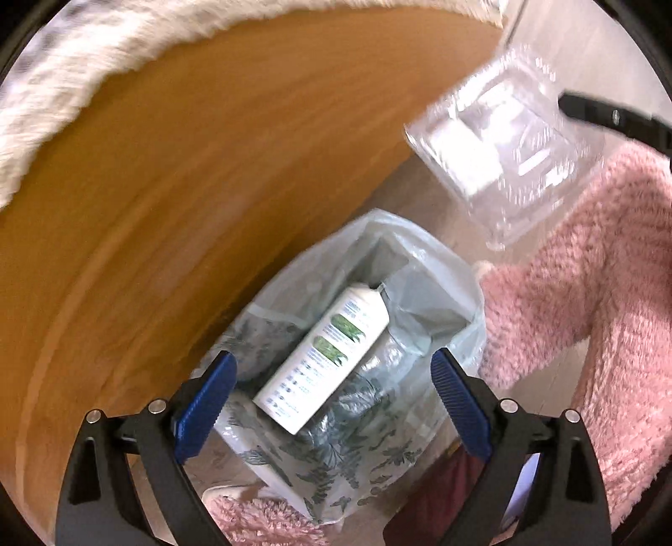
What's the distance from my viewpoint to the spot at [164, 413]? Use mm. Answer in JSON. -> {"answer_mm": 60}
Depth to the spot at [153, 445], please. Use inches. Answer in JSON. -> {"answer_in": 1.8}
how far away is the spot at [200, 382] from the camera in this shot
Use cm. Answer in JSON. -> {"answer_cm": 8.1}
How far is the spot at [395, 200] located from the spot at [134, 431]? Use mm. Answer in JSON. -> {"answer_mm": 449}
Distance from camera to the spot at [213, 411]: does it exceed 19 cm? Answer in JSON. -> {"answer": false}
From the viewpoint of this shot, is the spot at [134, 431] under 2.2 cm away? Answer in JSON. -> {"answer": false}
